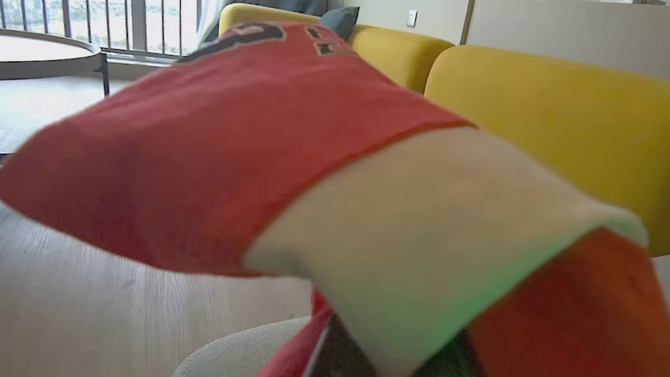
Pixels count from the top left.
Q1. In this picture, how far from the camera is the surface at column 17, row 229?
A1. 123.7 centimeters.

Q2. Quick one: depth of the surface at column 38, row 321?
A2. 93.5 centimeters.

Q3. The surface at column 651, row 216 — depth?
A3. 79.4 centimeters.

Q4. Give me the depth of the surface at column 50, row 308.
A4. 96.9 centimeters.

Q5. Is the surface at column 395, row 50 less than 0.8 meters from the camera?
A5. No.

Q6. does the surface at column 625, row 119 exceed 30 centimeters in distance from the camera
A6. Yes.

